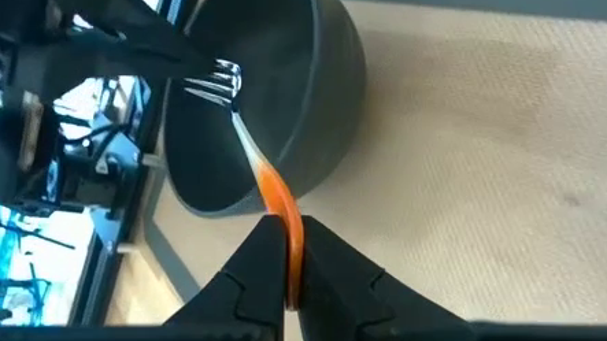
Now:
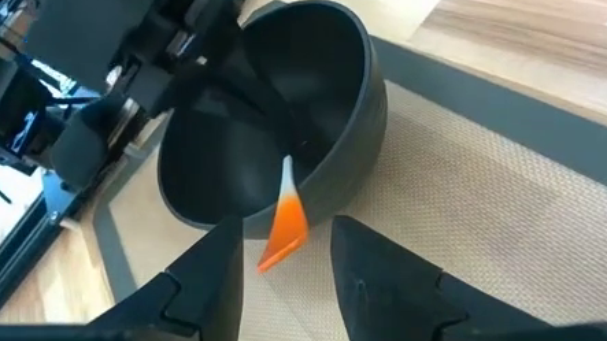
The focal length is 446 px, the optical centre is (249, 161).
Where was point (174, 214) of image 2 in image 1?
[191, 210]
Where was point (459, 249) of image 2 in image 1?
[478, 144]
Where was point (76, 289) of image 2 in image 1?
[150, 304]
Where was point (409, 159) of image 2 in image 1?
[402, 72]
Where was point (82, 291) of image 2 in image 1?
[156, 303]
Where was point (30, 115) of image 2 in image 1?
[54, 164]
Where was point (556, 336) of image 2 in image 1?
on the gripper
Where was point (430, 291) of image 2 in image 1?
on the gripper
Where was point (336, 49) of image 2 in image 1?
out of view
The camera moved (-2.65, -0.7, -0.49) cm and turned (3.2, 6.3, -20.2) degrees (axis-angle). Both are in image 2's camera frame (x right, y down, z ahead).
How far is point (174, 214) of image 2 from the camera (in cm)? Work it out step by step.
Same point in image 1: (191, 210)
Lens distortion: small
Without the rotation = (191, 210) rotated by (-3.2, -6.3, 20.2) degrees = (122, 204)
Parallax in x = 122 − 174 = -52 px
Pixels from centre = 122 − 249 = -127 px
Depth = (focal length × move right − pixels from centre × move ahead) ÷ parallax = (446 × (-2.65) − (-127) × (-0.49)) ÷ (-52) = (-1181.9 − 62.23) ÷ (-52) = -1244.13 ÷ (-52) = 23.9 cm
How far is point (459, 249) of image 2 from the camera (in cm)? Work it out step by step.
Same point in image 1: (478, 144)
Lens distortion: small
Without the rotation = (478, 144) rotated by (-3.2, -6.3, 20.2) degrees = (409, 237)
Parallax in x = 409 − 459 = -50 px
Pixels from centre = 409 − 249 = 160 px
Depth = (focal length × move right − pixels from centre × move ahead) ÷ parallax = (446 × (-2.65) − 160 × (-0.49)) ÷ (-50) = (-1181.9 − (-78.4)) ÷ (-50) = -1103.5 ÷ (-50) = 22.1 cm
